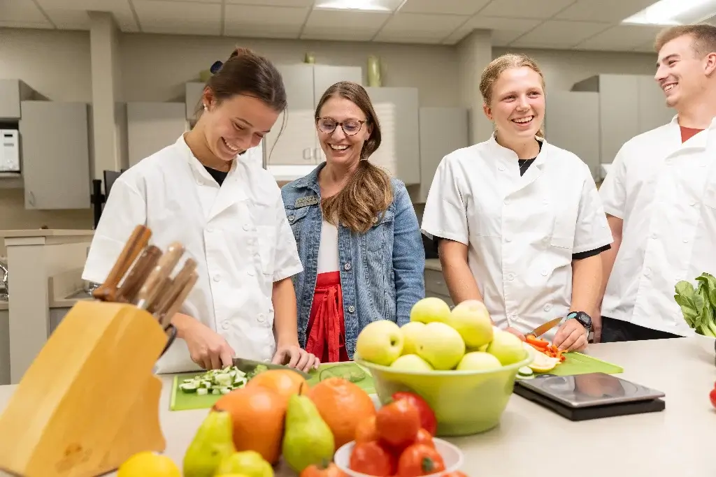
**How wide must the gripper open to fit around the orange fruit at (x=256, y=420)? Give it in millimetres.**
Around 82 millimetres across.

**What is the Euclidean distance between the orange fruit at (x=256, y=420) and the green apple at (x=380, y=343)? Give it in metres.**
Somewhere around 0.238 metres.

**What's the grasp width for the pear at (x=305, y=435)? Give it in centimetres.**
Close to 6.4 centimetres.

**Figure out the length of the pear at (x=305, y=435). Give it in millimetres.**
It comes to about 98 millimetres.

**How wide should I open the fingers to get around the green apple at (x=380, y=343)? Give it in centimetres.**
Somewhere near 7.1 centimetres.

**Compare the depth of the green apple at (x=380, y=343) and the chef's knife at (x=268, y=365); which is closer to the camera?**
That would be the green apple.

